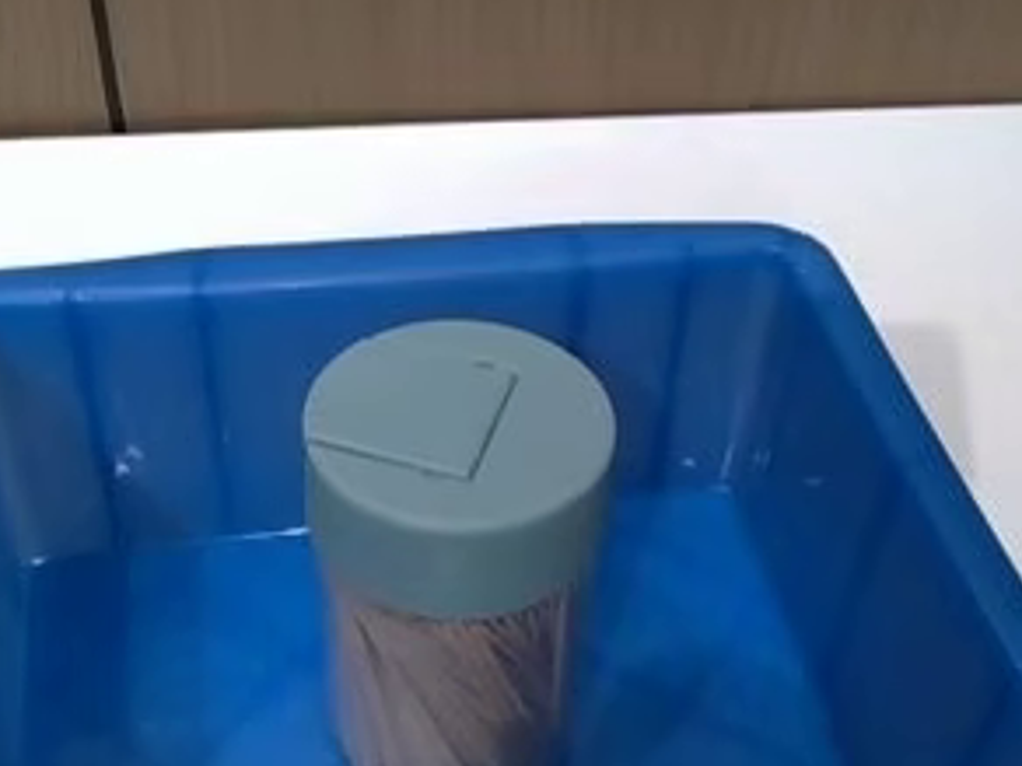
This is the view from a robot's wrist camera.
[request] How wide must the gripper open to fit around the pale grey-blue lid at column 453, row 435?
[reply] 45 millimeters
